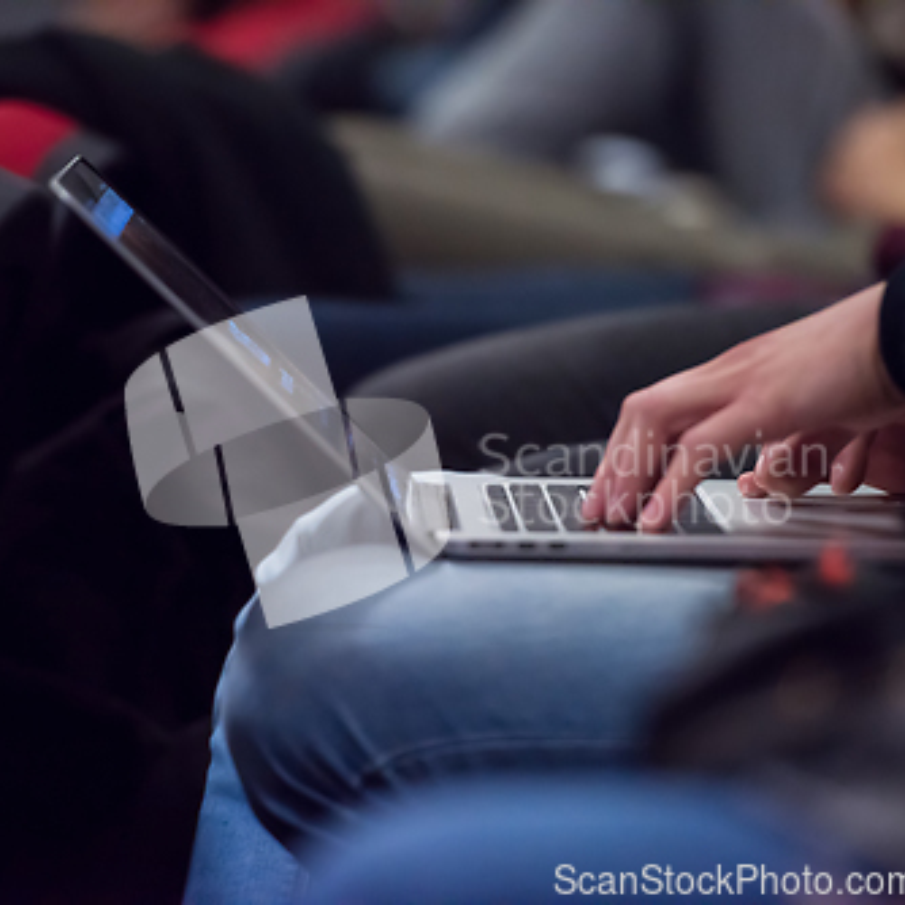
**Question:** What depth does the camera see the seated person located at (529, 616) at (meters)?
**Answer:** 0.769 m

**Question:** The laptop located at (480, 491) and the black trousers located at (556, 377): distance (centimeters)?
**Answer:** 20.1 cm

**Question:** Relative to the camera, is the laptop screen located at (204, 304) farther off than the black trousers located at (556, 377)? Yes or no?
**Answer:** No

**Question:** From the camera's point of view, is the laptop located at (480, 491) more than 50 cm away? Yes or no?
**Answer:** Yes

